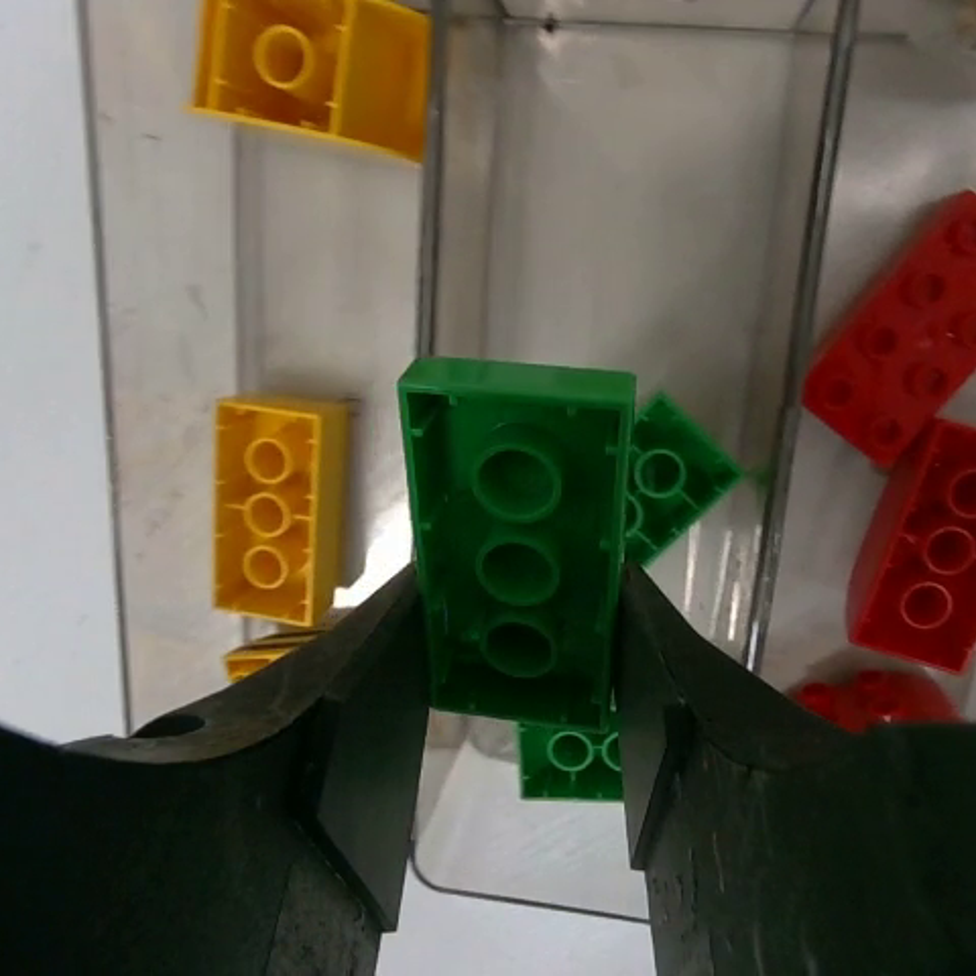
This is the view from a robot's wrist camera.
The yellow lego near (281, 448), left of the hand or right of it? Tell me briefly. Hmm, left.
How far is the green lego near (566, 763) laterally from where the fingertips are (centimetres)? Tell me briefly. Looks like 0.9cm right.
depth from camera for the green brick near (517, 448)
(Unit: centimetres) Tell me briefly. 11.4cm.
Is the yellow lego near (281, 448) beyond where the jaws end up after a 10cm advance along their pointing direction? (Y/N) N
